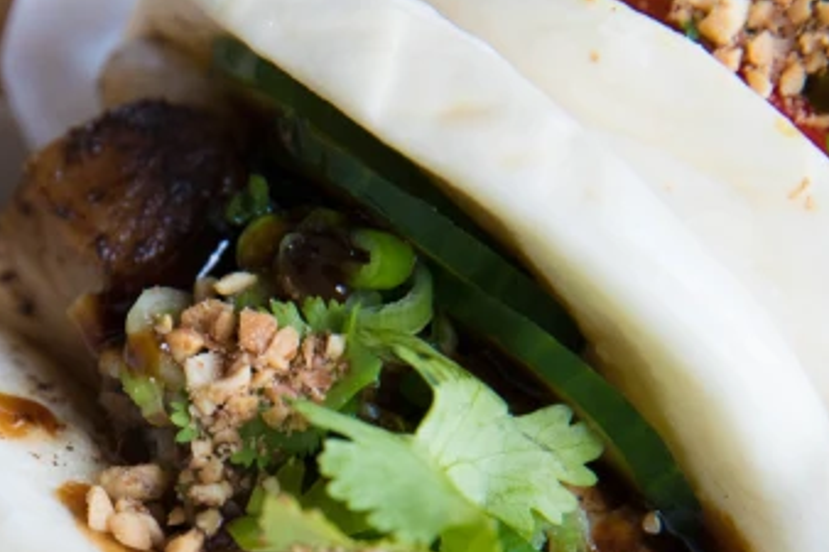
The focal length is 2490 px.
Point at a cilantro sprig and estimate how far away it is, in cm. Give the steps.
Pixel: (437, 501)
Endpoints: (256, 496), (580, 511)
Size in the image = √((580 − 256)² + (511 − 496)²) = 324 px
Real size ≈ 3.3 cm
Distance = focal length × real size ÷ size in the image = 2490 × 3.3 ÷ 324 = 25.4 cm
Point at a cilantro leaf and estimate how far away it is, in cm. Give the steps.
Pixel: (506, 455)
Endpoints: (430, 408), (575, 496)
Size in the image = √((575 − 430)² + (496 − 408)²) = 170 px
Real size ≈ 1.8 cm
Distance = focal length × real size ÷ size in the image = 2490 × 1.8 ÷ 170 = 26.4 cm
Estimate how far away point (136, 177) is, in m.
0.289
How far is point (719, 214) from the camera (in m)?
0.268
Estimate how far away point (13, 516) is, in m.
0.268
